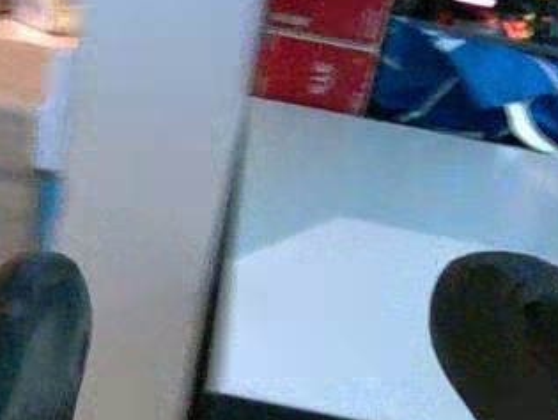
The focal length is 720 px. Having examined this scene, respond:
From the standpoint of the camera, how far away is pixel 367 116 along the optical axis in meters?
1.061

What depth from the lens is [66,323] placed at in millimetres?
87

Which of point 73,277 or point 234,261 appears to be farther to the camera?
point 234,261

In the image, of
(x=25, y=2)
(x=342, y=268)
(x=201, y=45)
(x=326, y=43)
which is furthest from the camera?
(x=326, y=43)

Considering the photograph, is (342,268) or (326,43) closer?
(342,268)

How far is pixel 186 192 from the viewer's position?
400 millimetres

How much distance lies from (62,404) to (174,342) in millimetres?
358

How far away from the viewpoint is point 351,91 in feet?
3.142

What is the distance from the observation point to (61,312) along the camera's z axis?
86mm

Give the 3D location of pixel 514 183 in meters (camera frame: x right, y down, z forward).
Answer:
(0.247, -0.027, 0.792)

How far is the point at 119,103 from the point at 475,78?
738 mm

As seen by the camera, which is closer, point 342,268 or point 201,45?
point 201,45

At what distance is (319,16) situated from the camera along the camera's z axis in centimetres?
93.4

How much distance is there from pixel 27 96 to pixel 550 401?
373 millimetres

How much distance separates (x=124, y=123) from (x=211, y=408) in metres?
0.165

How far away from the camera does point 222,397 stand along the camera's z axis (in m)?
0.303

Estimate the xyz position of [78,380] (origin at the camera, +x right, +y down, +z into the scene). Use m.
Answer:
(-0.028, 0.023, 0.096)

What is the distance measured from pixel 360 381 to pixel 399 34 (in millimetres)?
782

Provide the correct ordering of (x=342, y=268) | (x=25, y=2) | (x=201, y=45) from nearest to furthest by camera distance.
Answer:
(x=201, y=45)
(x=342, y=268)
(x=25, y=2)

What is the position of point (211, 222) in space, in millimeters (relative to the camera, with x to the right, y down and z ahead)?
(-40, 8, 408)

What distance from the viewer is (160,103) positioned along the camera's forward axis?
0.383m

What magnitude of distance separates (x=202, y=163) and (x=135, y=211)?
0.158ft

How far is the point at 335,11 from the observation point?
0.932m
